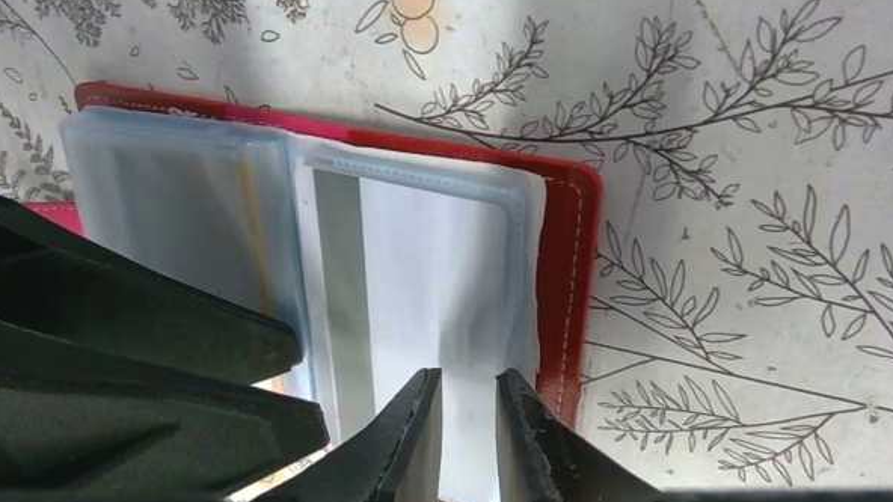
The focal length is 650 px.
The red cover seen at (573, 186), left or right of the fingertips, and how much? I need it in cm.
right by 2.1 centimeters

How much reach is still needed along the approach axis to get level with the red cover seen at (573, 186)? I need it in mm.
19 millimeters

